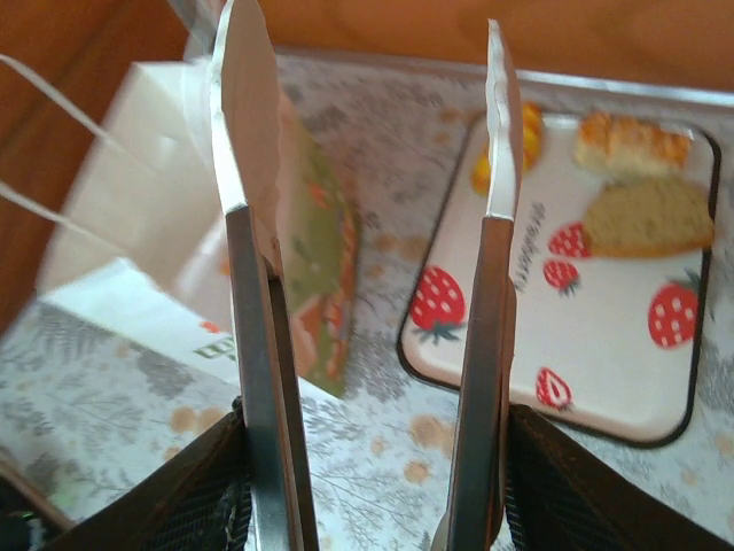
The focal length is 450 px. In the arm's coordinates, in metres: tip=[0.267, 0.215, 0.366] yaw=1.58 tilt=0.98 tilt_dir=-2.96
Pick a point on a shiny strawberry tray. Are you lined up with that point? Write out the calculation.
Shiny strawberry tray: at (676, 380)
Where the gripper would land, going straight down: (476, 492)
Offset right in the image ≈ 0.185 m
Offset up in the image ≈ 0.086 m
Image right, in the arm's axes = (cos(yaw), sin(yaw)) = (cos(1.58), sin(1.58)) = (-0.009, 1.000)
Image up, in the arm's axes = (-sin(yaw), cos(yaw)) = (-1.000, -0.009)
Move = offset right × image right + offset up × image up = 0.185 × (-0.009, 1.000) + 0.086 × (-1.000, -0.009) = (-0.088, 0.184) m
Goal = tip + move = (0.267, 0.215) + (-0.088, 0.184) = (0.179, 0.399) m
Length of the move = √((-0.088)² + 0.184²) = 0.204 m
Lined up (within 0.02 m)? 0.204 ≥ 0.02, so no
